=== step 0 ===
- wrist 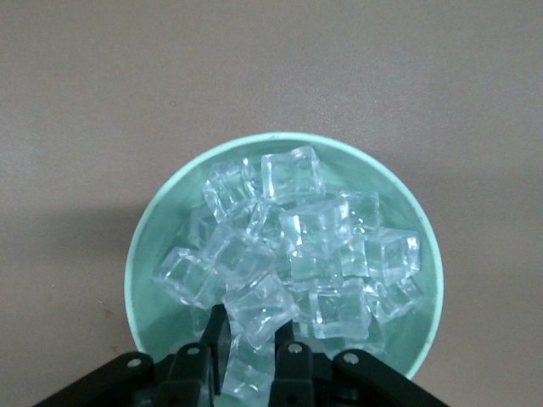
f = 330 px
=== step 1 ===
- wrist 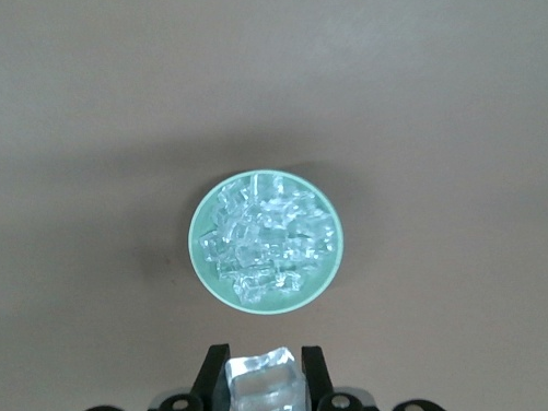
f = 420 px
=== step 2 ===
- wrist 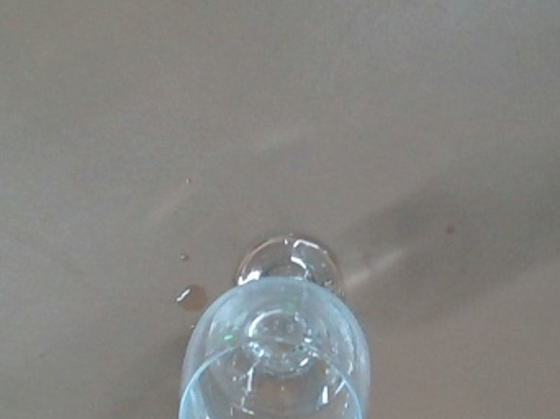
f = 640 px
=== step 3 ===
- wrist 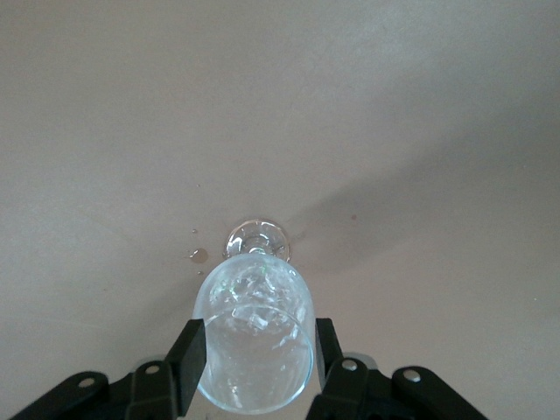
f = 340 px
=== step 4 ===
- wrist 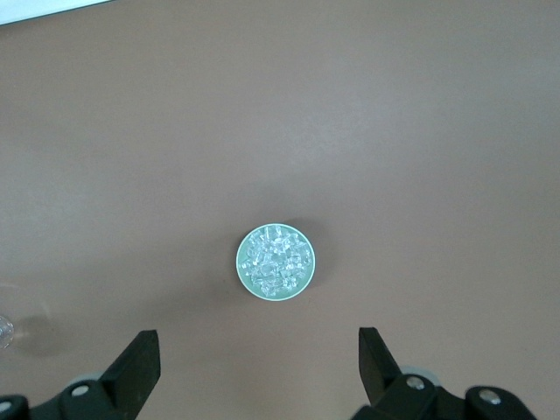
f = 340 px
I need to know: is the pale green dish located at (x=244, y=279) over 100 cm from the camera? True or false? false
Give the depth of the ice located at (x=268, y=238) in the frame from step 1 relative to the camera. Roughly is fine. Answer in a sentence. Looking through the camera, the ice located at (x=268, y=238) in the frame from step 1 is about 38 cm away.
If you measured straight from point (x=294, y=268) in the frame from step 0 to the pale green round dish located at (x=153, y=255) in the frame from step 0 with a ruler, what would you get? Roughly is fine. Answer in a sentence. Measured point to point, point (x=294, y=268) in the frame from step 0 and the pale green round dish located at (x=153, y=255) in the frame from step 0 are 6 cm apart.
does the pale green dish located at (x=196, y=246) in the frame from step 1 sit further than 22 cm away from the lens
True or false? true
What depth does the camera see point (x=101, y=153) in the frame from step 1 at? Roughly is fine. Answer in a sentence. The distance between the lens and point (x=101, y=153) in the frame from step 1 is 40 cm.
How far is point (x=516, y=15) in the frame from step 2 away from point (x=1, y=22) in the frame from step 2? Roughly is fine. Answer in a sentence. The direct distance between point (x=516, y=15) in the frame from step 2 and point (x=1, y=22) in the frame from step 2 works out to 31 cm.
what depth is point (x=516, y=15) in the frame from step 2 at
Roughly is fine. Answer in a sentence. From where the picture was taken, point (x=516, y=15) in the frame from step 2 is about 38 cm away.
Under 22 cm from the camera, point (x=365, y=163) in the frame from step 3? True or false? false
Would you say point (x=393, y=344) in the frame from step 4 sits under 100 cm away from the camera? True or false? true
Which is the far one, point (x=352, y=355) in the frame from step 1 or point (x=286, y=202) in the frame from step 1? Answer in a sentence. Seen from the camera, of point (x=352, y=355) in the frame from step 1 and point (x=286, y=202) in the frame from step 1 the further one is point (x=352, y=355) in the frame from step 1.
